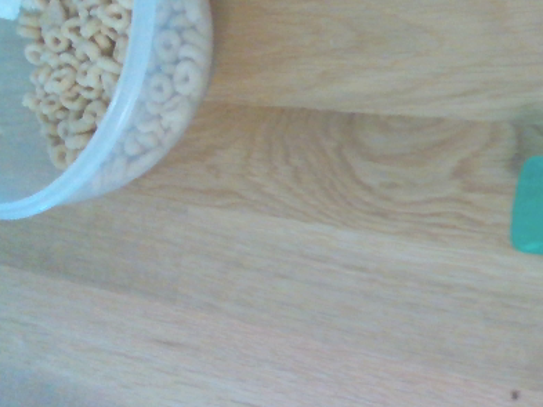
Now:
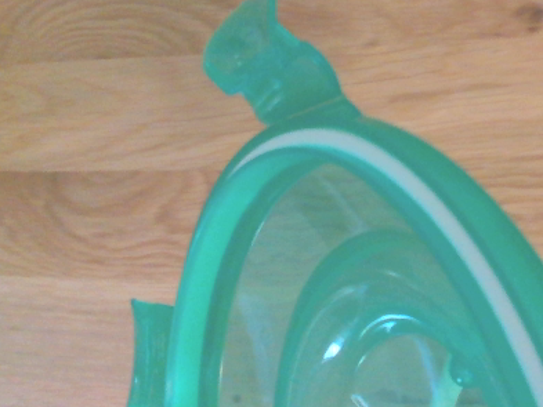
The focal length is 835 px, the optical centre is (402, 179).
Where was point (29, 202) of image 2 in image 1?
[320, 142]
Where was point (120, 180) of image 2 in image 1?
[420, 127]
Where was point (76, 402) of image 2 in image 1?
[332, 366]
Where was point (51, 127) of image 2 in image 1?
[356, 65]
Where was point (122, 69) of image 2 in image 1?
[442, 6]
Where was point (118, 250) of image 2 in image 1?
[404, 204]
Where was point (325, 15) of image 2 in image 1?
out of view
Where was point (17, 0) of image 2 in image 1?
out of view
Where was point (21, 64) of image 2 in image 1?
out of view
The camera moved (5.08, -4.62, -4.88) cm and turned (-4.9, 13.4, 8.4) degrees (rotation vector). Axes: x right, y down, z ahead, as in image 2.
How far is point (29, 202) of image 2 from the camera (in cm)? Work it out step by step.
Same point in image 1: (320, 142)
Lens distortion: small
Without the rotation = (320, 142) rotated by (4.9, -13.4, -8.4) degrees = (103, 94)
Parallax in y = 94 - 202 = -108 px
Pixels from centre = 94 - 179 = -85 px
Depth = (focal length × move down - pixels from centre × move ahead) / parallax = (835 × (-4.62) - (-85) × (-4.88)) / (-108) = (-3857.7 - 414.8) / (-108) = -4272.5 / (-108) = 39.6 cm
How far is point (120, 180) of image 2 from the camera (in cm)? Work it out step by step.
Same point in image 1: (420, 127)
Lens distortion: small
Without the rotation = (420, 127) rotated by (4.9, -13.4, -8.4) degrees = (208, 65)
Parallax in y = 65 - 180 = -115 px
Pixels from centre = 65 - 179 = -114 px
Depth = (focal length × move down - pixels from centre × move ahead) / parallax = (835 × (-4.62) - (-114) × (-4.88)) / (-115) = (-3857.7 - 556.32) / (-115) = -4414.02 / (-115) = 38.4 cm
